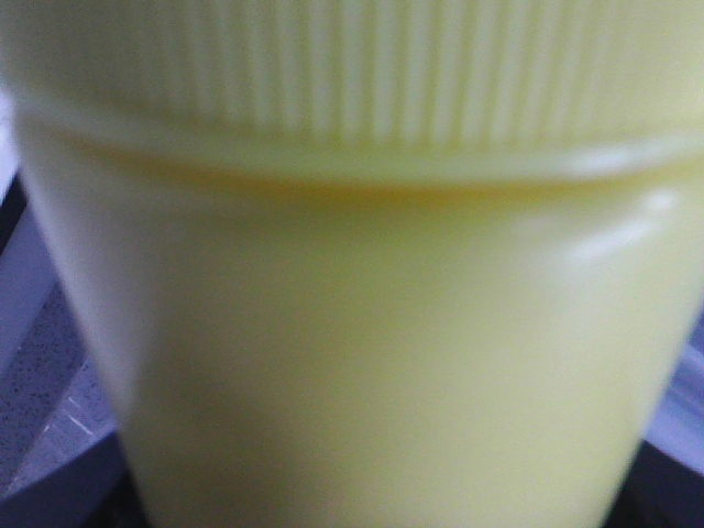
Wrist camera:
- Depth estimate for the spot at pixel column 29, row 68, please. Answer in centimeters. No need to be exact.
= 14
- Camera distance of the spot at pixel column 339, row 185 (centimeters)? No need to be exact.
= 12
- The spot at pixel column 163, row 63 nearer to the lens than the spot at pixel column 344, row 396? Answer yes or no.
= no
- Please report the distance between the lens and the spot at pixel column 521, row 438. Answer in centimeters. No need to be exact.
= 7
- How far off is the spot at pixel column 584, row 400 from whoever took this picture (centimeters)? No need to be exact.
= 9
